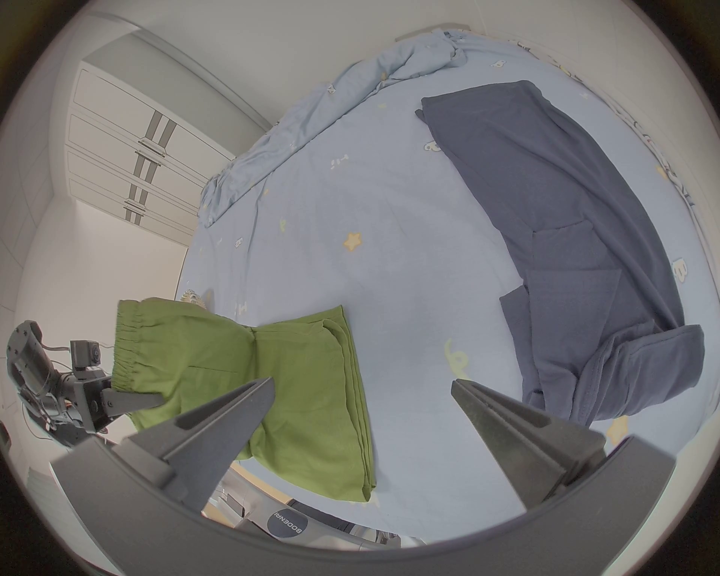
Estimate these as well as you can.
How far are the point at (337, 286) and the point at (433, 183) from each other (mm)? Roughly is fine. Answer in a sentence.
My estimate is 223 mm.

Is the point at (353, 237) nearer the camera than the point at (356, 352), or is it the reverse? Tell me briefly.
Closer: the point at (356, 352)

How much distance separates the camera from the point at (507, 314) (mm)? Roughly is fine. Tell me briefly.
172 mm.

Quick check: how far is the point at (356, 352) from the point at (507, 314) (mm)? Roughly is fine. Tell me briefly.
roughly 191 mm

